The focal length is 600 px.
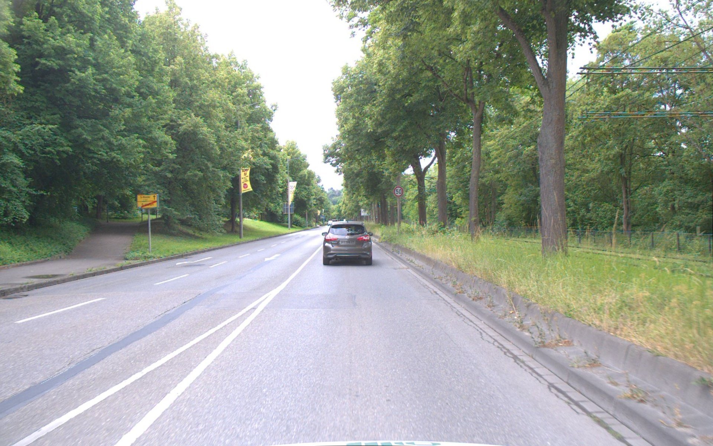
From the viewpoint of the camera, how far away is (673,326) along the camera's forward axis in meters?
5.19

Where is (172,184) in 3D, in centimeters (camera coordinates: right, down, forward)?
(-1393, -245, 4390)

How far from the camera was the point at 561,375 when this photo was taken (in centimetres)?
605

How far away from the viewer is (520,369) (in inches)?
251

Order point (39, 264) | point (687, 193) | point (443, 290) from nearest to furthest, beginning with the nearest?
point (443, 290), point (39, 264), point (687, 193)

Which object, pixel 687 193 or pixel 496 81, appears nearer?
pixel 496 81

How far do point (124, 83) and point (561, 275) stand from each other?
21771 mm

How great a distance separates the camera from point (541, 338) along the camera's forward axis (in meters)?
7.22

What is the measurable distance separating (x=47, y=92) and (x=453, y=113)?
18.2 m

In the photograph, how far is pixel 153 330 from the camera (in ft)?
27.9

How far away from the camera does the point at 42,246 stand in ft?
80.6

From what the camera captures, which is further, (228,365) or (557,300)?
(557,300)

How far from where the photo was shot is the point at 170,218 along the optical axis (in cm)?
4431

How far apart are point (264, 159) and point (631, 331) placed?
5348cm

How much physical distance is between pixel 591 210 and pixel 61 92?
35.9 m

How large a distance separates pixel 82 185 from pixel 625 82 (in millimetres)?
32622

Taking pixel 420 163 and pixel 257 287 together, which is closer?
pixel 257 287

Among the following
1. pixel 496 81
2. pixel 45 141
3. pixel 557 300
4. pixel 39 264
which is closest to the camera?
pixel 557 300

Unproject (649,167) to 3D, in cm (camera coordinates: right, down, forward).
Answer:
(2098, -365, 4379)

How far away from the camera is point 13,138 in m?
22.8

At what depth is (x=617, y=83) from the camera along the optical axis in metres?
36.8

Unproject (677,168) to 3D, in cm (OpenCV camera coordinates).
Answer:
(1792, -272, 3403)

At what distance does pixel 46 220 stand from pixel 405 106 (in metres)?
22.9
